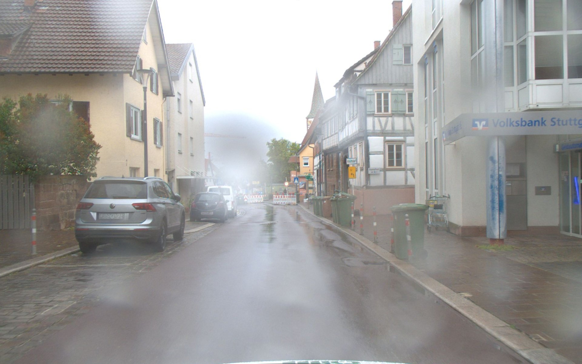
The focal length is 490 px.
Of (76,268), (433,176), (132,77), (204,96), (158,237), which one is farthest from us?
(204,96)

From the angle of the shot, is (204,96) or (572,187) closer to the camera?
(572,187)

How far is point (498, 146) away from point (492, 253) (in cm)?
228

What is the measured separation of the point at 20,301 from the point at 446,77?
13.1 m

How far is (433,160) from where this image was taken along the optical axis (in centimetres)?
1871

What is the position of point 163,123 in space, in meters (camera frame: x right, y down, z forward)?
(-8.10, -3.23, 29.90)

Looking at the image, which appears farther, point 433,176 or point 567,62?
point 433,176

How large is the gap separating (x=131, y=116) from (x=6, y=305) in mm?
18314

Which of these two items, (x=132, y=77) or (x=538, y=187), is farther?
(x=132, y=77)

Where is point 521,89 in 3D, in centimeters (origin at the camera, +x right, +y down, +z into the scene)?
(548, -208, 1189)

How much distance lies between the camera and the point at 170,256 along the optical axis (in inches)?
410

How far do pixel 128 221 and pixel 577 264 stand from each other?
8.73 m

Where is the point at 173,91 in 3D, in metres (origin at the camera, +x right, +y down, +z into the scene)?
(-7.68, -5.23, 30.74)

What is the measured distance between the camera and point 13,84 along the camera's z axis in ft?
72.9

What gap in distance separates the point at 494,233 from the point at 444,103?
6.95 m

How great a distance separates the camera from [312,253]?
11201mm

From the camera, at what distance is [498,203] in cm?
1101

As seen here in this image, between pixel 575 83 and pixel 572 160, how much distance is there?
2.36 m

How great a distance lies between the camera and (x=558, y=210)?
43.7 ft

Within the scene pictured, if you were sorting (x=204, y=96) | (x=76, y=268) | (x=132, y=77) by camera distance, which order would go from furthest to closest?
(x=204, y=96), (x=132, y=77), (x=76, y=268)

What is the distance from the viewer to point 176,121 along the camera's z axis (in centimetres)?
3395

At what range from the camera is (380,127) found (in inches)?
1029

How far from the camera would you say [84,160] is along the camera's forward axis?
667 inches
